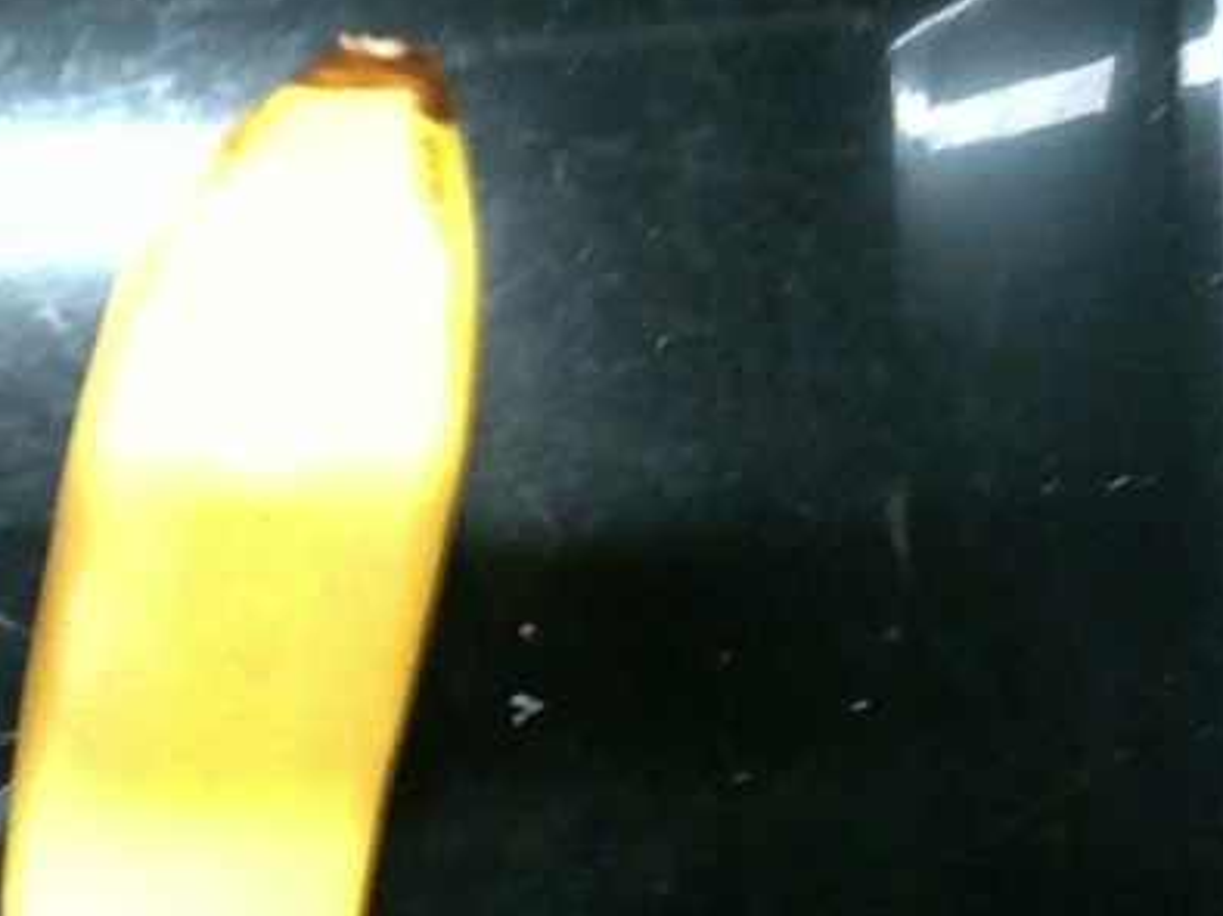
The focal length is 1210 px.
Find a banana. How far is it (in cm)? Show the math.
Pixel: (274, 405)
Endpoints: (34, 639), (415, 668)
Apparent size = sqrt((415 - 34)**2 + (668 - 639)**2) = 382 px
Physical size ~ 3.2 cm
Distance from the camera = focal length * physical size / apparent size = 1210 * 3.2 / 382 = 10.1 cm
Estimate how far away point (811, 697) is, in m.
0.145
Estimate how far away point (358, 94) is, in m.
0.103
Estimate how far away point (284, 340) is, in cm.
9.9
